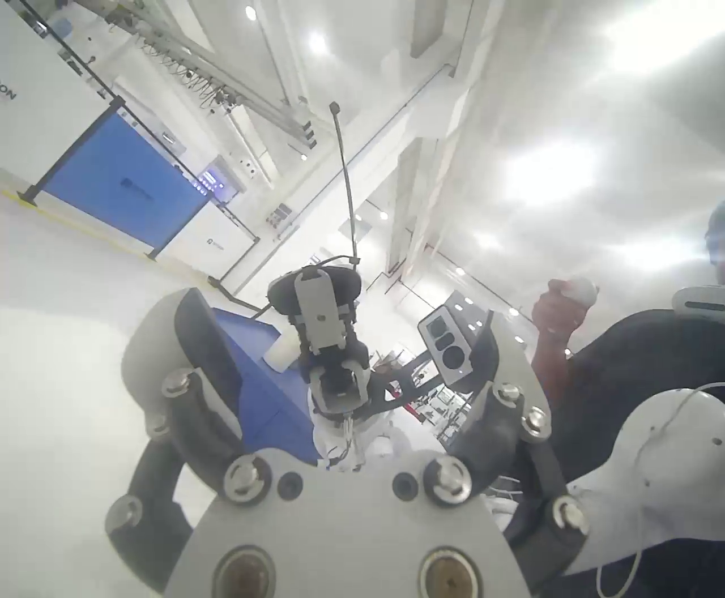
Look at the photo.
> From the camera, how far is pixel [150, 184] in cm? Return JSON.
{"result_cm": 282}
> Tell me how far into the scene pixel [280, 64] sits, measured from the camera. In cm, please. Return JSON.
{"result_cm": 412}
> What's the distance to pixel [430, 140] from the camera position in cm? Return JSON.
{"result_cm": 686}
